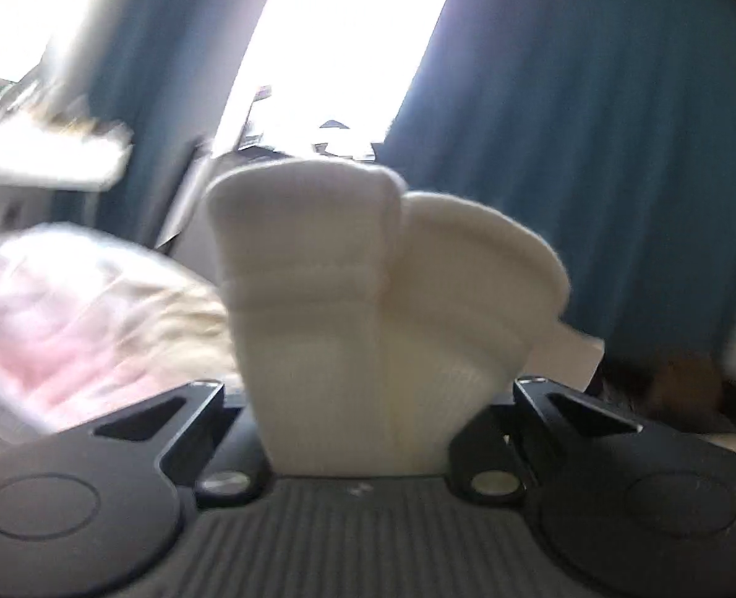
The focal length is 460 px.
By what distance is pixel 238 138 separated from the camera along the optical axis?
201.0cm

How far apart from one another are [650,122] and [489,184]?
783 mm

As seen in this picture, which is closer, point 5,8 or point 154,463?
point 154,463

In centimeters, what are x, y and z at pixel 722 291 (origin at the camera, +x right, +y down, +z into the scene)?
(161.6, 1.9, 165.3)

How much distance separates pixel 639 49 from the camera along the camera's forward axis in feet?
4.975

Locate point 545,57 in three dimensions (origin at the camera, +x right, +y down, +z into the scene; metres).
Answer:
(0.736, -0.966, 1.598)

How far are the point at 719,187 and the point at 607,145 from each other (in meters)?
0.607

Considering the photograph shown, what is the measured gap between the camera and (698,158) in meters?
1.564

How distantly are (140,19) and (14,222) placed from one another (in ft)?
3.750

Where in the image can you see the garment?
[354, 304]

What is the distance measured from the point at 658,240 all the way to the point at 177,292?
182.6cm

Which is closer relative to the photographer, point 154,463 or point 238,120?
point 154,463

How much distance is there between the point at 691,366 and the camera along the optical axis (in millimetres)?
1420

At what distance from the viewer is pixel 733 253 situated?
63.41 inches

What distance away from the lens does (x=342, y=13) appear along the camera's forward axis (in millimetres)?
1859

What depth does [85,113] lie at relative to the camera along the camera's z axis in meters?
1.803

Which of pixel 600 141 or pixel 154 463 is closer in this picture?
pixel 154 463

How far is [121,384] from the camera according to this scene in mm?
466
